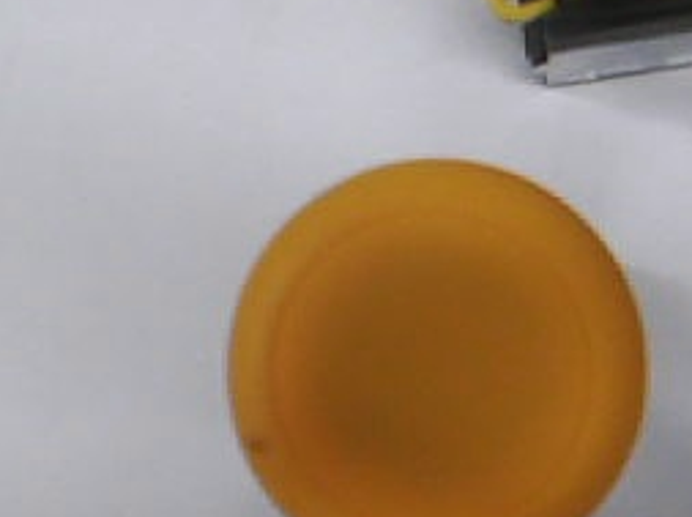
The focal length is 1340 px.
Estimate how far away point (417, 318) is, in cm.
12.0
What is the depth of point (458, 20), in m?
0.195
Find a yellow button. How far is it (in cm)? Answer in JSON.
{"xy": [438, 367], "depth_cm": 12.0}
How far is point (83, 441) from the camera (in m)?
0.197
